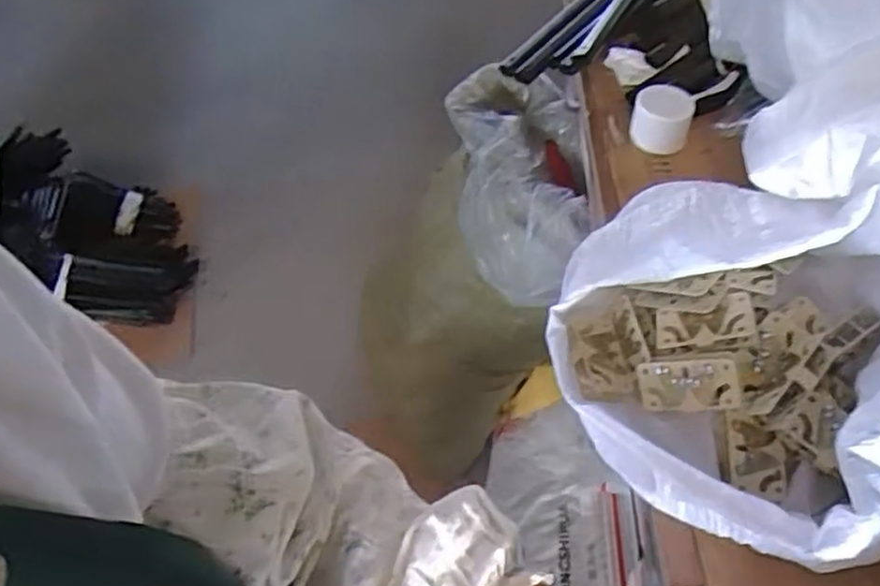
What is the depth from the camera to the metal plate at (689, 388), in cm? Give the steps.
Edges: (638, 388), (740, 383)
Actual size across the view ≈ 8.2 cm
Size in pixels = sqrt((740 - 638)^2 + (388 - 383)^2) = 102 px
Focal length ≈ 740 px
Distance from the camera = focal length * actual size / size in pixels = 740 * 8.2 / 102 = 59.5 cm
